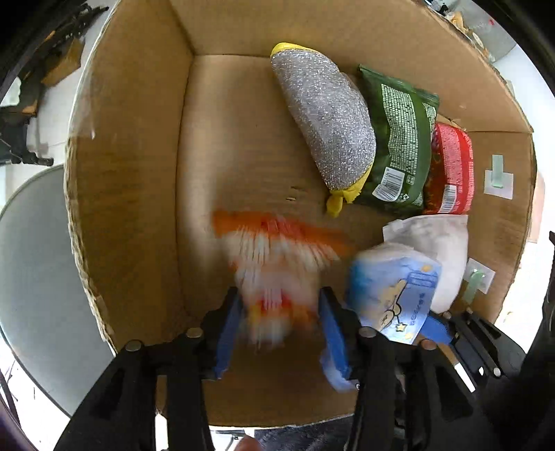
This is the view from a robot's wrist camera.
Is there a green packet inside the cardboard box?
Yes, there is a green packet in the box.
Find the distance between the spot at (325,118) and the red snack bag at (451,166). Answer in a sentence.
A straight line from the spot at (325,118) to the red snack bag at (451,166) would be 0.126 m long.
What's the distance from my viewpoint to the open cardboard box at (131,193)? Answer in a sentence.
Relative to the camera, the open cardboard box at (131,193) sits at a depth of 0.088 m.
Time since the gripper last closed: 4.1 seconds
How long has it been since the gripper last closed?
4.1 seconds
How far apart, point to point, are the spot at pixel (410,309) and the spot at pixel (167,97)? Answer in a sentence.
The distance from the spot at pixel (410,309) to the spot at pixel (167,97) is 0.198 m.
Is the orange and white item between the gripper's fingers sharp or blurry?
Blurry
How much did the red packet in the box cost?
I can't tell the red packet's price from the photo.
